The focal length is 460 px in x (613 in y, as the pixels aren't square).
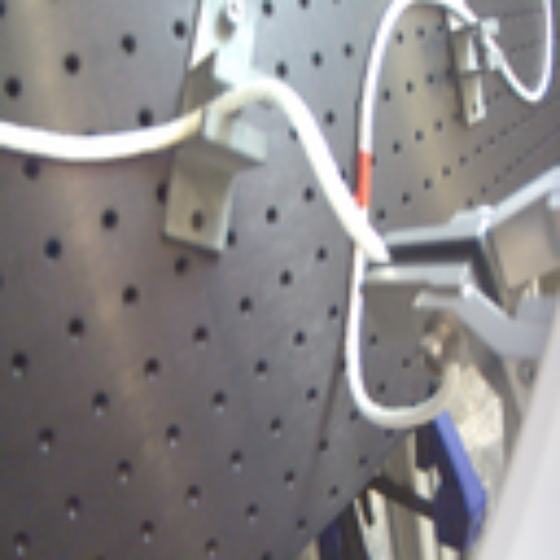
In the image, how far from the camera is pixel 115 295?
0.579ft

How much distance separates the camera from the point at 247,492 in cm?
21.7

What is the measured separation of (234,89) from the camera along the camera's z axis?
166mm

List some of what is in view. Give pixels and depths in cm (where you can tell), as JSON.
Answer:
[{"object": "white cable", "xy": [356, 330]}, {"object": "metal bracket", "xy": [212, 150], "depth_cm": 17.9}]

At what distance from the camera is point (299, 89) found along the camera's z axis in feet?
0.75

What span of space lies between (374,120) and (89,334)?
0.591ft

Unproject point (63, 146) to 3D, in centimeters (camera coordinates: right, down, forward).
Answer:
(-8.3, -3.9, 15.7)

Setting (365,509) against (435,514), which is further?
(365,509)

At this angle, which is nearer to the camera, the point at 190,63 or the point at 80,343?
the point at 80,343

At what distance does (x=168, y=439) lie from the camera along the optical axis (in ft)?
0.64

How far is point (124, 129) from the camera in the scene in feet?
0.57

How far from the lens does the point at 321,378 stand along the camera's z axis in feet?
0.80

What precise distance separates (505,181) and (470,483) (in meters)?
0.20

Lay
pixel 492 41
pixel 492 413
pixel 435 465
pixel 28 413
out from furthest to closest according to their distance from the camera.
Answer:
pixel 492 413 > pixel 492 41 > pixel 435 465 > pixel 28 413

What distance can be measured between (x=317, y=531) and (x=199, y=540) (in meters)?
0.07

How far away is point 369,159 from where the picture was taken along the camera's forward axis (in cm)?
26.2

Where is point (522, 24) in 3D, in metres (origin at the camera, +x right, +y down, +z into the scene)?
(0.237, -0.194, 0.390)
